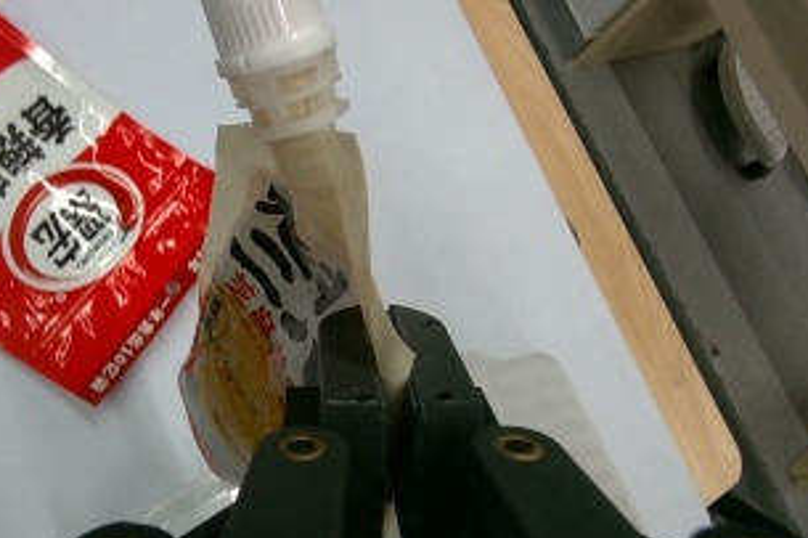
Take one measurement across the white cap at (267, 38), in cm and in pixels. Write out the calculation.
Actual size ≈ 1.6 cm
Edges: (215, 38), (332, 38)
Apparent size = 332 − 215 = 117 px
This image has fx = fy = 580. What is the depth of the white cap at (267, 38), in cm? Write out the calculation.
Distance from the camera = focal length × actual size ÷ apparent size = 580 × 1.6 ÷ 117 = 7.9 cm
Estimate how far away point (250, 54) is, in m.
0.076
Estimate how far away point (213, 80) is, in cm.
38.8
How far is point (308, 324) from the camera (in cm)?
11.7
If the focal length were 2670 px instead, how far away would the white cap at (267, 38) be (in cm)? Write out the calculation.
Distance from the camera = focal length × actual size ÷ apparent size = 2670 × 1.6 ÷ 117 = 36.5 cm
